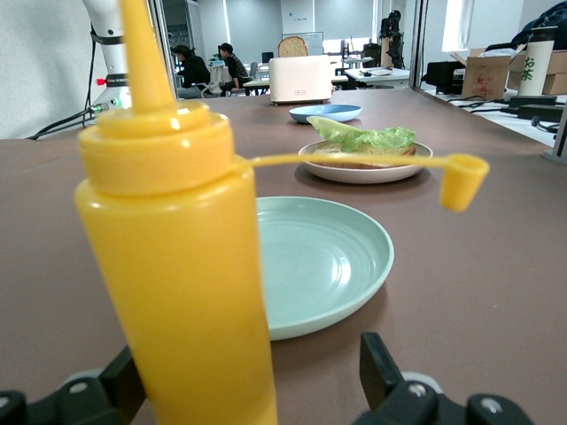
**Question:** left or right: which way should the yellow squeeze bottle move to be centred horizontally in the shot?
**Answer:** right

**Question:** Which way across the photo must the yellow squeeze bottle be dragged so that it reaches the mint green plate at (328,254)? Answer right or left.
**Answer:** right

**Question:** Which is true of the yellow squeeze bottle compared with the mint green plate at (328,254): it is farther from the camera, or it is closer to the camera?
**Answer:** closer

